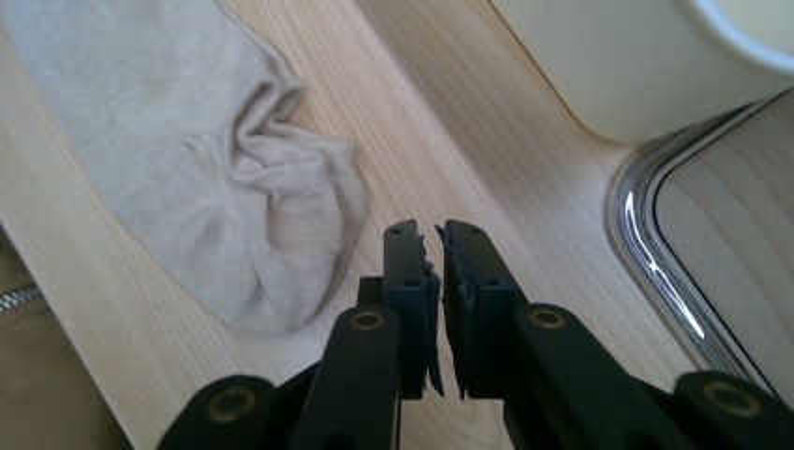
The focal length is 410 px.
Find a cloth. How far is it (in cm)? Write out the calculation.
Pixel: (233, 190)
Edge pixels: (104, 201), (281, 60)
Size in pixels = sqrt((281 - 104)**2 + (201 - 60)**2) = 226 px
Physical size ~ 9.2 cm
Depth = focal length * physical size / size in pixels = 410 * 9.2 / 226 = 16.7 cm
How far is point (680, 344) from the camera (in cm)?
15.4
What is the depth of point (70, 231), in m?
0.16
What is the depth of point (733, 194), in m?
0.16
